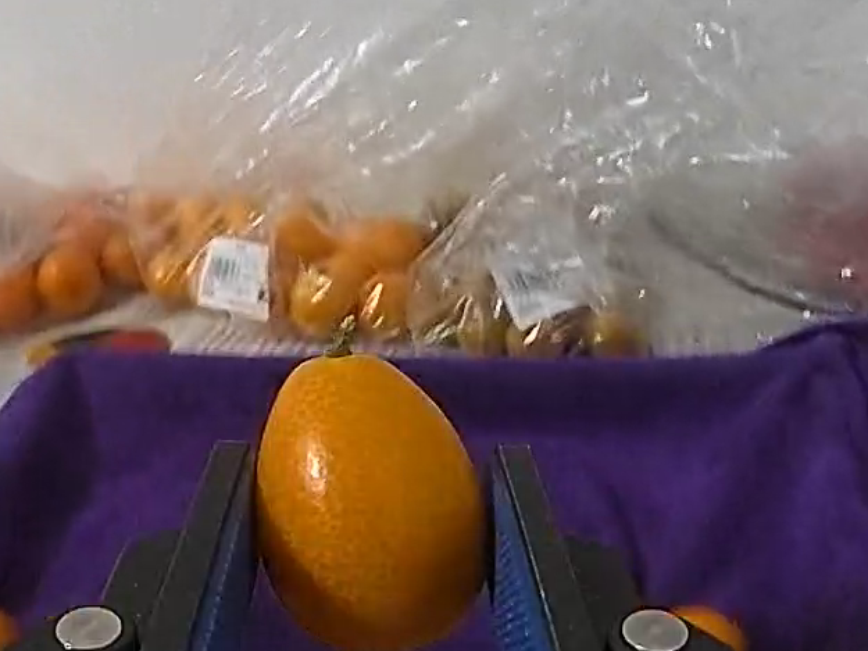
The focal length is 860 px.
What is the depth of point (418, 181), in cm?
42.3
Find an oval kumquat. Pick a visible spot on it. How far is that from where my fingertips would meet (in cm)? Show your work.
Where the fingertips would meet: pixel (378, 490), depth ≈ 12.9 cm
Oval kumquat: pixel (367, 504), depth ≈ 10.1 cm
Ahead = object depth - fingertip depth = 10.1 - 12.9 = -2.8 cm
Right of the fingertips ≈ -0.2 cm
Down from the fingertips ≈ -0.6 cm
Distance = √(ahead² + right² + down²) = √((-2.8)² + (-0.2)² + (-0.6)²) = 2.9 cm
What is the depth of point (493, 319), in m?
0.376
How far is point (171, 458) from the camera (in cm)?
35.2
